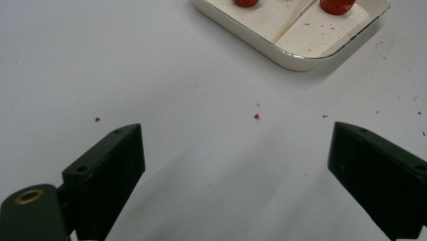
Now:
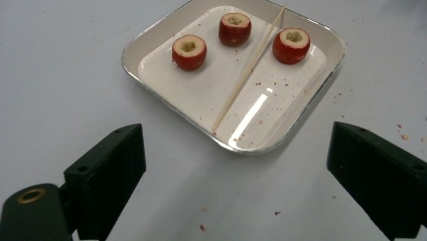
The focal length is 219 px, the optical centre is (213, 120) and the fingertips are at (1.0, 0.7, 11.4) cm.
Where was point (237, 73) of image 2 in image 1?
[287, 14]
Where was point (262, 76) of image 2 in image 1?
[310, 20]
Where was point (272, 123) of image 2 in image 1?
[320, 52]
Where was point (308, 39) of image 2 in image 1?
out of view
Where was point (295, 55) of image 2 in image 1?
[343, 3]
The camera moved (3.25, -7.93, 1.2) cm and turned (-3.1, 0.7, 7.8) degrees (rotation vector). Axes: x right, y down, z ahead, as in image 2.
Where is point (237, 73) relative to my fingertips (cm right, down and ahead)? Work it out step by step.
Match in image 1: (287, 14)
Lens distortion: small
Without the rotation = (287, 14) rotated by (3.1, -0.7, -7.8) degrees = (270, -10)
Parallax in y = -10 - 73 = -83 px
Pixels from centre = -10 - 120 = -130 px
Depth = (focal length × move down - pixels from centre × move ahead) / parallax = (219 × (-7.93) - (-130) × 1.2) / (-83) = (-1736.67 - (-156)) / (-83) = -1580.67 / (-83) = 19.0 cm
Right of the camera = (x - centre x) × depth / focal length = (237 - 213) × 19.0 / 219 = 2.1 cm
Down from the camera = (y - centre y) × depth / focal length = (73 - 120) × 19.0 / 219 = -4.1 cm
From the fingertips = (right, down, depth) - fingertips = (2.1, -4.1, 19.0) - (1.0, 0.7, 11.4) = (1.1, -4.8, 7.6) cm
If I closed now, would that point be between the fingertips? no
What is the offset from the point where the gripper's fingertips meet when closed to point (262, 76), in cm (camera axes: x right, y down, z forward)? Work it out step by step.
Match in image 1: (310, 20)
Lens distortion: small
Without the rotation = (310, 20) rotated by (3.1, -0.7, -7.8) degrees = (294, -7)
Parallax in y = -7 - 76 = -83 px
Pixels from centre = -7 - 120 = -127 px
Depth = (focal length × move down - pixels from centre × move ahead) / parallax = (219 × (-7.93) - (-127) × 1.2) / (-83) = (-1736.67 - (-152.4)) / (-83) = -1584.27 / (-83) = 19.1 cm
Right of the camera = (x - centre x) × depth / focal length = (262 - 213) × 19.1 / 219 = 4.3 cm
Down from the camera = (y - centre y) × depth / focal length = (76 - 120) × 19.1 / 219 = -3.8 cm
From the fingertips = (right, down, depth) - fingertips = (4.3, -3.8, 19.1) - (1.0, 0.7, 11.4) = (3.3, -4.5, 7.7) cm
If I closed now, would that point be between the fingertips? no
